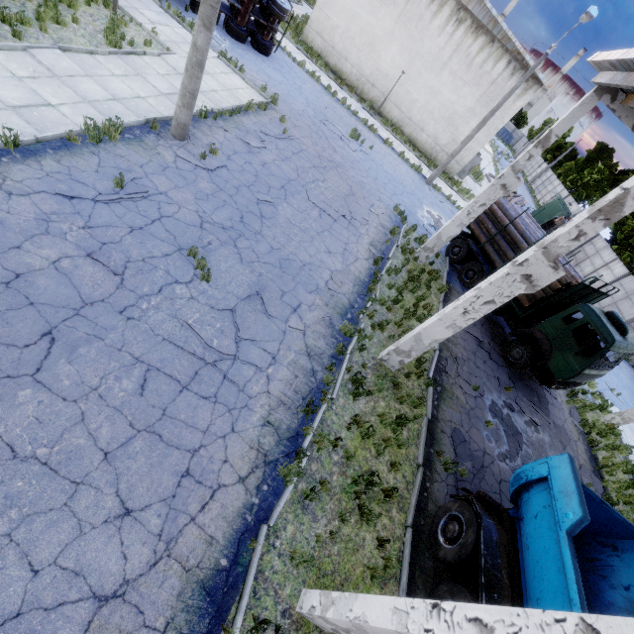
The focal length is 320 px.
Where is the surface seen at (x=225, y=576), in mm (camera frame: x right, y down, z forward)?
(-1406, 3974, 4863)

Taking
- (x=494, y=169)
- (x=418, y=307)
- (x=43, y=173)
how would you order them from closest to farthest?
1. (x=43, y=173)
2. (x=418, y=307)
3. (x=494, y=169)

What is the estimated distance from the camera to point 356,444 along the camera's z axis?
7.43m

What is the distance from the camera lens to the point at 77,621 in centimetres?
388

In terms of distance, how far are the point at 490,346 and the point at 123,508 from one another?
14.0 meters

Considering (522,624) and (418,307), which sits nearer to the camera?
(522,624)

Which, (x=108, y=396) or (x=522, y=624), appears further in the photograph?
(x=108, y=396)

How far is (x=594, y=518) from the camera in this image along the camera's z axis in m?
6.39

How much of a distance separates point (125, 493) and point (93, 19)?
51.5 feet

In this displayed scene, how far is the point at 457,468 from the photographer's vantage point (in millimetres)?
8680

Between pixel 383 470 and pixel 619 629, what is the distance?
5471 millimetres

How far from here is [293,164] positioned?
44.0 feet

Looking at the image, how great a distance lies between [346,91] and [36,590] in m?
29.7

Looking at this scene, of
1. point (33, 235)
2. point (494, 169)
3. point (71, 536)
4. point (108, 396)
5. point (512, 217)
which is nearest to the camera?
point (71, 536)

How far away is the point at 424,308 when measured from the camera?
12.5 metres

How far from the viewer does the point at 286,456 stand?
6.39 meters

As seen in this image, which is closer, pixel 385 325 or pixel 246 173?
pixel 385 325

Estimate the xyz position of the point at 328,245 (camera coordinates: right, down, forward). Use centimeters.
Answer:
(41, -259, 1145)

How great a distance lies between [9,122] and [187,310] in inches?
234

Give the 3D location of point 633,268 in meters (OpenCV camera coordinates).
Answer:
(29.41, -4.46, 29.45)

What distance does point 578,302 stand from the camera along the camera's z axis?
1330 cm

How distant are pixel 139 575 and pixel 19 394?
10.3 feet

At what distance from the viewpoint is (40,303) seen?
554 cm
